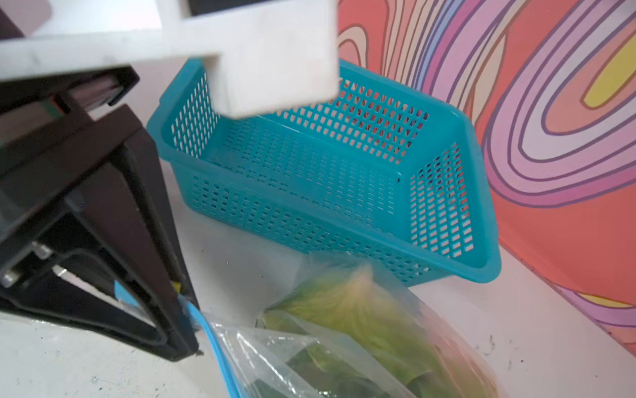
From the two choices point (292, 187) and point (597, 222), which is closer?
point (292, 187)

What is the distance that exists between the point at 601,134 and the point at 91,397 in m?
0.612

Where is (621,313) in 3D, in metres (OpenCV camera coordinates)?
(0.407, 0.151, 0.537)

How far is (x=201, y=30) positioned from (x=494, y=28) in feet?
1.685

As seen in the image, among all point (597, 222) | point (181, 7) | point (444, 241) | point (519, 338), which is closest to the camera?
point (181, 7)

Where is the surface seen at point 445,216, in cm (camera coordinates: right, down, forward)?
(14.8, 2.2, 44.4)

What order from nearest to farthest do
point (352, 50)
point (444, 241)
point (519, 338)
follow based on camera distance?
point (444, 241) → point (519, 338) → point (352, 50)

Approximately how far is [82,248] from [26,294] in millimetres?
32

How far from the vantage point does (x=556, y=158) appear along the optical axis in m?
0.514

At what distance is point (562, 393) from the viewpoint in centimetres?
43.1

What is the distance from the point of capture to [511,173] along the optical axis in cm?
54.9

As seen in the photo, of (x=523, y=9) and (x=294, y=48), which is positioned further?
(x=523, y=9)

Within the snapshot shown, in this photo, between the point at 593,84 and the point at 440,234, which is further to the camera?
the point at 593,84

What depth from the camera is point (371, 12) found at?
0.567 meters

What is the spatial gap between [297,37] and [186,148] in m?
0.329

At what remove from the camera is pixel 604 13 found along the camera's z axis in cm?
44.3

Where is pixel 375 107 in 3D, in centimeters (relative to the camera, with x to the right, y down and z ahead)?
(7.3, -11.7, 51.0)

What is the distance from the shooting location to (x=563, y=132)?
1.643 ft

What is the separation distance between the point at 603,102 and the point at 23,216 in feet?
1.874

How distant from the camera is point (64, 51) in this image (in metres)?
0.067

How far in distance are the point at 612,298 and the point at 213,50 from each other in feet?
2.113

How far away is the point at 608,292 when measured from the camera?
1.761ft

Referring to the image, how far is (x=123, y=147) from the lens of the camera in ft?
0.373
